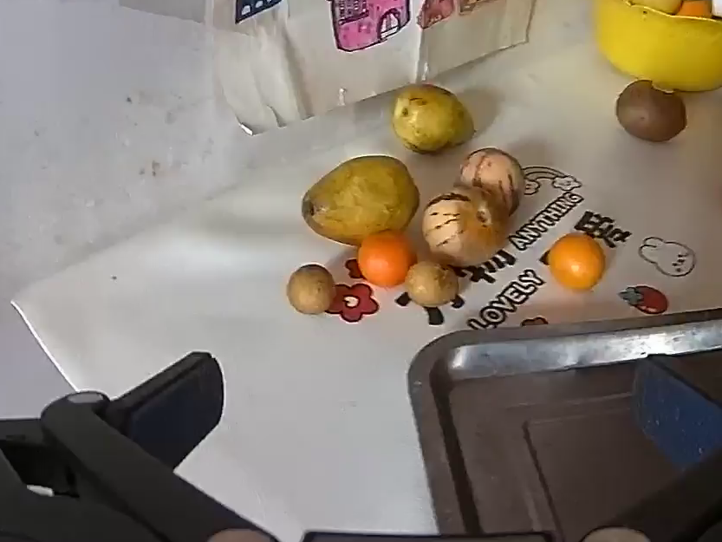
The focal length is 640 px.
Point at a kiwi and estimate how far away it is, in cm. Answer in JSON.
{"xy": [650, 110], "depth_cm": 53.3}
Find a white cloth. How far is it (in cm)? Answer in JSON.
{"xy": [267, 383], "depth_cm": 30.5}
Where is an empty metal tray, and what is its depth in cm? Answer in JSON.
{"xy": [596, 349], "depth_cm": 33.1}
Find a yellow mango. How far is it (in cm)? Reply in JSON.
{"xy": [360, 199], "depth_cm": 36.8}
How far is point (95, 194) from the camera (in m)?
0.356
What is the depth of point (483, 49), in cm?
59.4
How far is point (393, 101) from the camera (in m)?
0.522
